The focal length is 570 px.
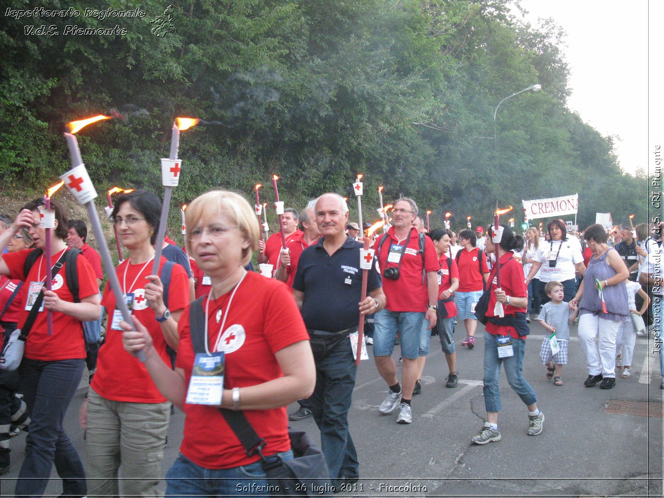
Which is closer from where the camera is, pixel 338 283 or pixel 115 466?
pixel 115 466

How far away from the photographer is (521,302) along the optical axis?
520 centimetres

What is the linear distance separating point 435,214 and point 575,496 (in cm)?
2776

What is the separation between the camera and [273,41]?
15.0 meters

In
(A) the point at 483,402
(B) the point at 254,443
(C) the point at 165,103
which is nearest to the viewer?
(B) the point at 254,443

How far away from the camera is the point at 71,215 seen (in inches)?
485

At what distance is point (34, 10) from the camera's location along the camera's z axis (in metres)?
10.6

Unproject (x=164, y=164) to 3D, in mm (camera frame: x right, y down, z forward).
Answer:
(-640, -320, 2162)

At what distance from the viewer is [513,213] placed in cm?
3888

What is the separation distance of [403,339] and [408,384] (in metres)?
0.45

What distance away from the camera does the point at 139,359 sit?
2.09 metres

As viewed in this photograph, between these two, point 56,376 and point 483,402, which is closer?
point 56,376

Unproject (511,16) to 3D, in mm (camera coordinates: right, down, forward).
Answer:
(13471, -17498, 42688)

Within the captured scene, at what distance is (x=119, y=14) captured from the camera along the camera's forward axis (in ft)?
37.4

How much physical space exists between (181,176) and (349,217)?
968 centimetres

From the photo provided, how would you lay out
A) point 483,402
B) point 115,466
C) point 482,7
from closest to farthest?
point 115,466 → point 483,402 → point 482,7

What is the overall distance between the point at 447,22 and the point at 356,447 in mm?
26719

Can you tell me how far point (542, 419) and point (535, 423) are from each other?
78mm

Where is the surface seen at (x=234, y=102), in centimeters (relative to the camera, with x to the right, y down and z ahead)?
(-277, -416, 1611)

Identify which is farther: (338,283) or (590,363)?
(590,363)

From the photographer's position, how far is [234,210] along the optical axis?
6.89 feet

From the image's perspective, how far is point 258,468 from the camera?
76.7 inches

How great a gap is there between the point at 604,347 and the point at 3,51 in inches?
462
